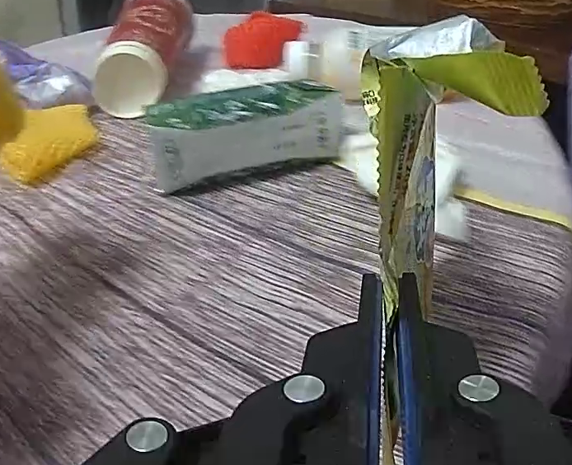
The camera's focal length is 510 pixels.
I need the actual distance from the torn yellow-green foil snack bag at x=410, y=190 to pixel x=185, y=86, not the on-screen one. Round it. Approx. 16 inches
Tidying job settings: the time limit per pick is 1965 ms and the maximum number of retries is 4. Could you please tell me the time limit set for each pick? The time limit per pick is 1965 ms.
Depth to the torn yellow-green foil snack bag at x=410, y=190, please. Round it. Approx. 5 inches
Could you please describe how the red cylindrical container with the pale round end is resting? Lying on its side
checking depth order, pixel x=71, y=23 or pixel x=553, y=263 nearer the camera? Pixel x=553, y=263
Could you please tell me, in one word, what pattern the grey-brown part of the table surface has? Streaked
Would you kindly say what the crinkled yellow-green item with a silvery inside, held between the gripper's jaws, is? It is a foil packaging wrapper.
